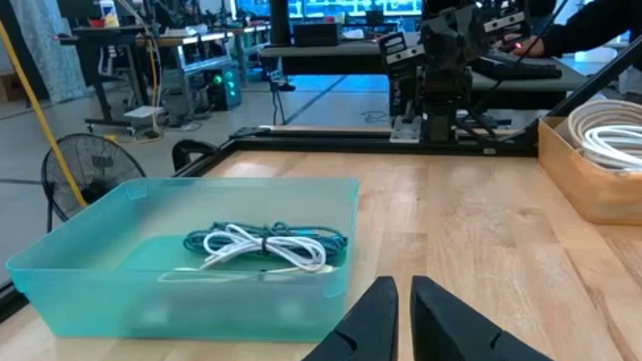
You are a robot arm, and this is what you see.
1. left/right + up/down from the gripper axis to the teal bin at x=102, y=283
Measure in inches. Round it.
Move 8 inches to the left and 4 inches down.
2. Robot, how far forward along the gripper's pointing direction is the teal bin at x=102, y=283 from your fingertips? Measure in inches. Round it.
Approx. 7 inches.
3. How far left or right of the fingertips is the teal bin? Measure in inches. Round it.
About 8 inches to the left.
